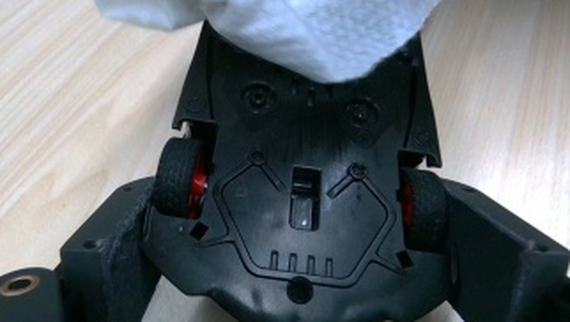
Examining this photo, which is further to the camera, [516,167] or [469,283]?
[516,167]

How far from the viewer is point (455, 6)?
6.79 inches

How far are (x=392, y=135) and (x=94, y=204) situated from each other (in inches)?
4.22

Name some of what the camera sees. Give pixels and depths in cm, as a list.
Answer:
- toy car [300, 211]: 7.8 cm
- red-hubbed wheels [179, 179]: 7.6 cm

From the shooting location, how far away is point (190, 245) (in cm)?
7.2

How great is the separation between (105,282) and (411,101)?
0.241 ft

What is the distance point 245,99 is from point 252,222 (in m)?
0.028

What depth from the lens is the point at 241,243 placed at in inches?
2.85

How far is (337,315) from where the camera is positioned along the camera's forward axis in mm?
67

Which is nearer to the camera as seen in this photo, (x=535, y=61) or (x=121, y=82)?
(x=535, y=61)

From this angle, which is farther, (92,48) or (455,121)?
(92,48)

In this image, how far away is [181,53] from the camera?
178 mm

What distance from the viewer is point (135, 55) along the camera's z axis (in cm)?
18.1

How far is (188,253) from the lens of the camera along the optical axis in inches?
2.81

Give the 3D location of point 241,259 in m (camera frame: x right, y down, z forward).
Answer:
(-0.008, 0.018, 0.071)

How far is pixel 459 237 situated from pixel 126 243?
0.064 meters

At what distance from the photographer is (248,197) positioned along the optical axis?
0.077 metres

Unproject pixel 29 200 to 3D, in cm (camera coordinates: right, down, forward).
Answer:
(-9.8, 1.5, 14.0)
